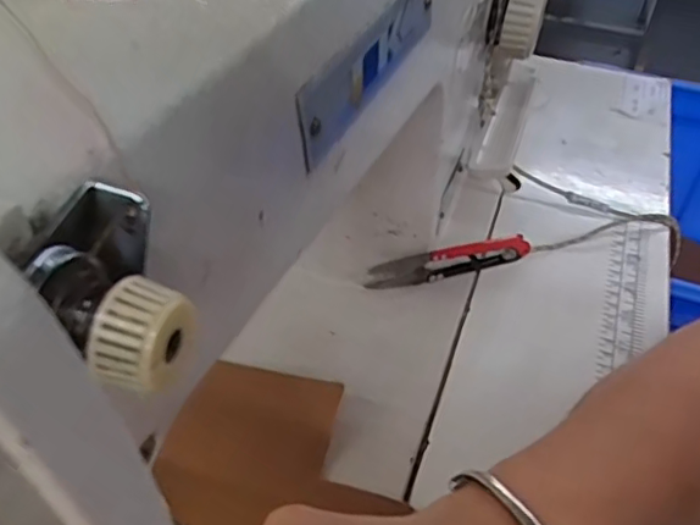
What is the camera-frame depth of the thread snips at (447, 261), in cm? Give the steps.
Opposite edges: (363, 283), (530, 244)
True size across the view ≈ 10.4 cm
Apparent size = √((530 - 363)² + (283 - 244)²) = 171 px
Focal length ≈ 680 px
Distance from the camera = focal length · true size / apparent size = 680 · 10.4 / 171 = 41.4 cm
